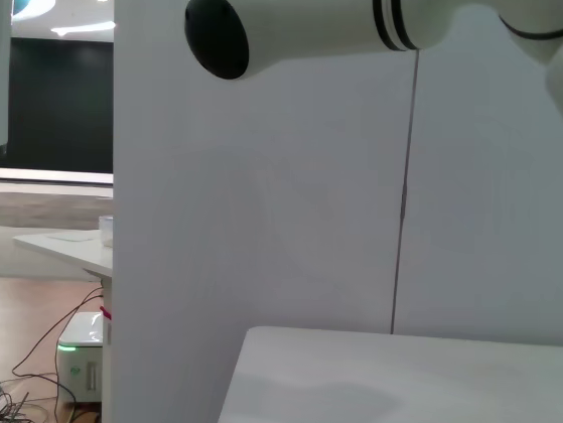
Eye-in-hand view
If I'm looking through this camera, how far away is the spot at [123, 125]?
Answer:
83.4 cm
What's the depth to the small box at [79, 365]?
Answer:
213.5 cm
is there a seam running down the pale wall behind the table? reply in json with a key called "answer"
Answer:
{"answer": "yes"}
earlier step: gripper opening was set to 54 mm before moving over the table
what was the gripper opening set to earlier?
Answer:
54 mm
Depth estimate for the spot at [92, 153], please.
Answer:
430.0 cm
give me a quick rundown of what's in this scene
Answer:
a pale robot arm part with a black rounded end hangs over an empty white surface, with light grey panels behind it. off to the left there's a big dark screen, part of a white table, and a pale box on the floor with loose cables around it.
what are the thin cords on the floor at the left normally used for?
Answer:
they're normally used to carry power or data between devices.
